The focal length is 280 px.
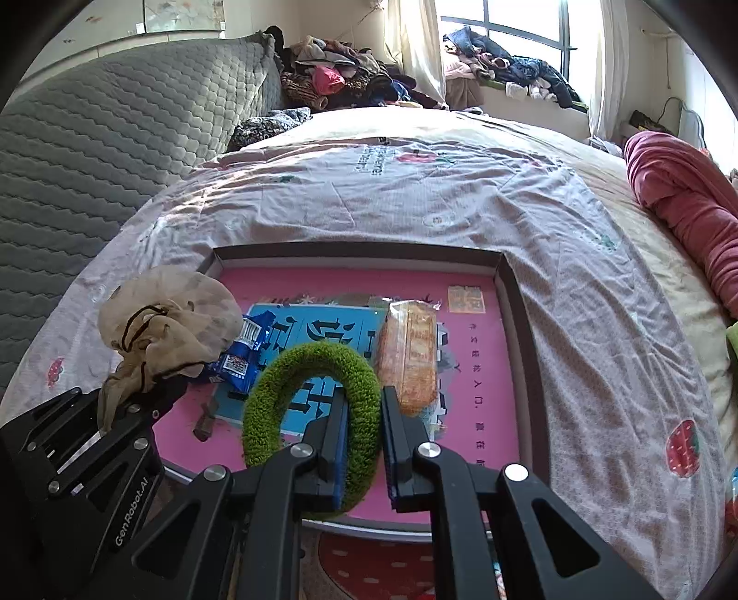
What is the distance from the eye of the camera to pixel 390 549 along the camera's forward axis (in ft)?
0.415

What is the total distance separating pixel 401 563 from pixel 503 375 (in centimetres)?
14.6

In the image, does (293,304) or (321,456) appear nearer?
(321,456)

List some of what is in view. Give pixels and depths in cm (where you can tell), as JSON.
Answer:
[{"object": "lilac strawberry-print sheet", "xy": [415, 194], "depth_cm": 35.4}, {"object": "green fuzzy hair ring", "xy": [305, 402]}, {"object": "window", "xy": [526, 40]}, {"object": "orange snack pack", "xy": [408, 351], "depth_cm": 17.9}, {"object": "blue packet", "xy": [242, 356], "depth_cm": 19.5}]

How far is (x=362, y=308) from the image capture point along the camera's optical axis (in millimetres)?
242

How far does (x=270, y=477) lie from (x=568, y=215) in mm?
465

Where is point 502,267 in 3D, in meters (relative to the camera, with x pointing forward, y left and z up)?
(0.234, -0.124, 0.050)

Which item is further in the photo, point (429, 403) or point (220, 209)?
point (220, 209)

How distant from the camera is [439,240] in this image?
0.943 ft

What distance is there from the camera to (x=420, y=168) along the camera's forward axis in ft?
1.413

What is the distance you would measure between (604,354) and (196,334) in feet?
0.999

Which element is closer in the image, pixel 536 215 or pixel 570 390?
pixel 570 390

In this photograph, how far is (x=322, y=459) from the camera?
7.2 cm

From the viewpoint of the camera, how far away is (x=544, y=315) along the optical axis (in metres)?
0.217

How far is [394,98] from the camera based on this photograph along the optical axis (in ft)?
4.146

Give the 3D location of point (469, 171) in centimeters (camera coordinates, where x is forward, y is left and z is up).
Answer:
(41.6, -17.7, 26.0)

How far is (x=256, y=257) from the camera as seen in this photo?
281 mm

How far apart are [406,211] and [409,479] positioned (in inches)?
12.48
